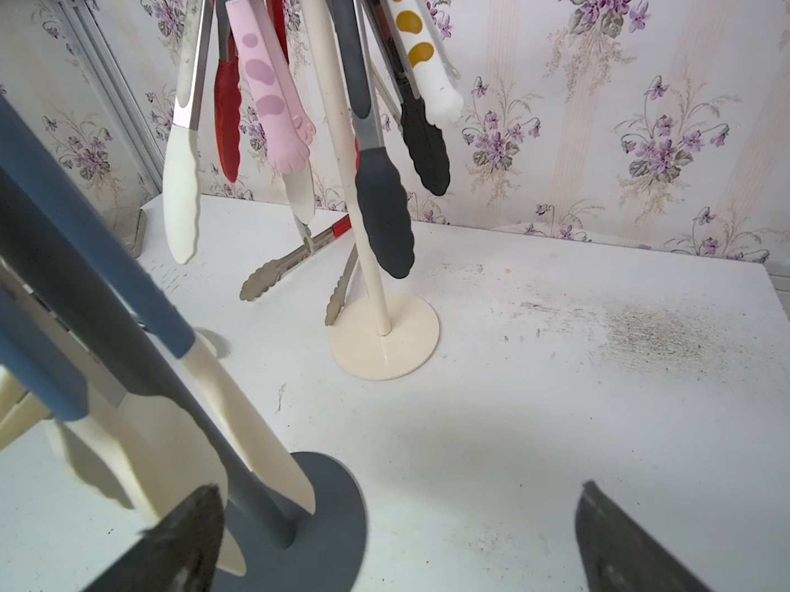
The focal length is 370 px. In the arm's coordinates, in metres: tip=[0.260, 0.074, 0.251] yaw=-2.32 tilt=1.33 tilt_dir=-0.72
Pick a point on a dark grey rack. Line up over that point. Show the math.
Dark grey rack: pixel (328, 552)
Where the gripper would land: below the picture
Error right in the picture ≈ -0.080 m
Error up in the picture ≈ 0.065 m
Picture right, in the arm's axes = (cos(yaw), sin(yaw)) = (cos(-2.32), sin(-2.32)) = (-0.681, -0.732)
Picture up, in the arm's axes = (-sin(yaw), cos(yaw)) = (0.732, -0.681)
Move = error right * picture right + error up * picture up = -0.080 * (-0.681, -0.732) + 0.065 * (0.732, -0.681) = (0.102, 0.014) m
Goal = tip + move = (0.260, 0.074) + (0.102, 0.014) = (0.362, 0.088) m
Distance to move = sqrt(0.102^2 + 0.014^2) = 0.103 m
Already lined up (within 0.02 m)? 0.103 >= 0.02, so no
